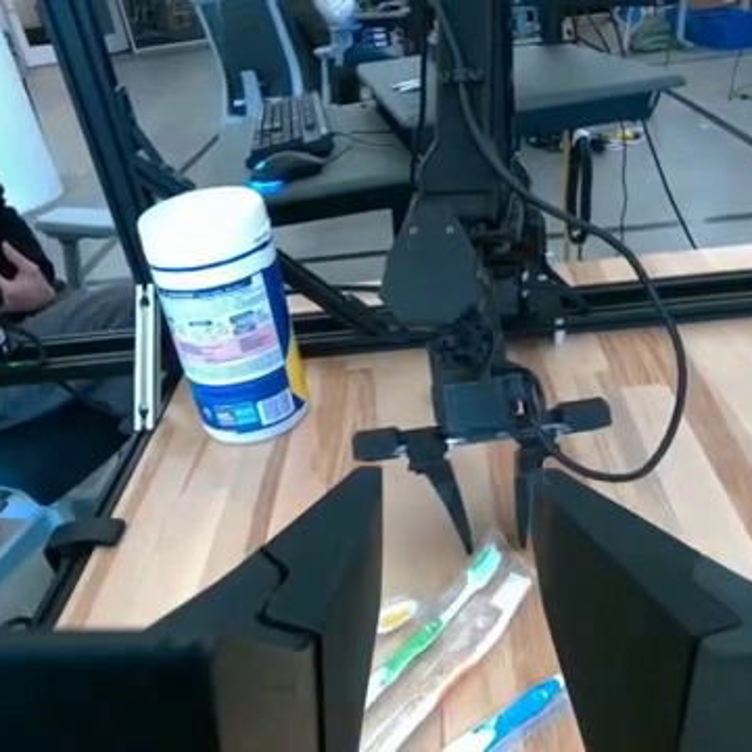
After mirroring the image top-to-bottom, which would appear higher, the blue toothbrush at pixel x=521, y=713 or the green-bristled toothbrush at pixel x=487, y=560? the blue toothbrush
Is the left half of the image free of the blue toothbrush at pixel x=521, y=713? yes
